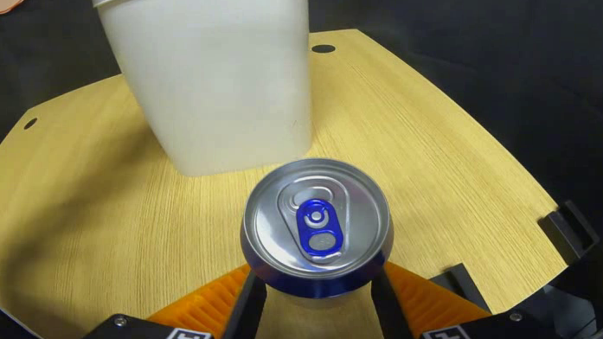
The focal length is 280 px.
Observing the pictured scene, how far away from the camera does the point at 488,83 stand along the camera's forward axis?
556mm

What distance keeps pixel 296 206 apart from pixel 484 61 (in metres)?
0.691

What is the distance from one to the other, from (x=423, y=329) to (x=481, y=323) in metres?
0.021

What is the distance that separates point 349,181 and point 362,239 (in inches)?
1.03

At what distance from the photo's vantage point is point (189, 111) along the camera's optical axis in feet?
0.729

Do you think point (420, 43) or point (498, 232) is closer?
point (498, 232)

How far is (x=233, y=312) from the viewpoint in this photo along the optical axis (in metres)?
0.097

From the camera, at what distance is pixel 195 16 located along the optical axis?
153mm

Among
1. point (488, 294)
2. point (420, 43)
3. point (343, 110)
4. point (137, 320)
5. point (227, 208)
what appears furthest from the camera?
point (420, 43)

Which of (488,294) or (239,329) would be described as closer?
(239,329)

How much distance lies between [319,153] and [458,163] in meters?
0.148

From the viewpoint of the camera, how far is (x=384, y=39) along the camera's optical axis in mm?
634

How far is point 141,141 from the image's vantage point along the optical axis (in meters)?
0.368

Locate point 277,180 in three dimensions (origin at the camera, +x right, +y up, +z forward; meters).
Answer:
(-0.009, -0.005, 0.108)

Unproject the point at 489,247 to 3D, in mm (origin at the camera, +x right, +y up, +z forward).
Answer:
(157, -79, 188)

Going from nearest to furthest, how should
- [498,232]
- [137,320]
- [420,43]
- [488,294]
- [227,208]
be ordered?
1. [137,320]
2. [488,294]
3. [498,232]
4. [227,208]
5. [420,43]

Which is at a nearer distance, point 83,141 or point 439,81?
point 83,141

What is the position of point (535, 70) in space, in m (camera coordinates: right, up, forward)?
(0.583, 0.267, 0.466)

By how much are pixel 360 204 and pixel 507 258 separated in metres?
0.184

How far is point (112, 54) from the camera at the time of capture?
1.736 ft

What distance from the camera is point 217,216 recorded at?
25.7cm

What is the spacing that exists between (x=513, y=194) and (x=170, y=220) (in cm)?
35.2

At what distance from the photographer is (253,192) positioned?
10.7 centimetres
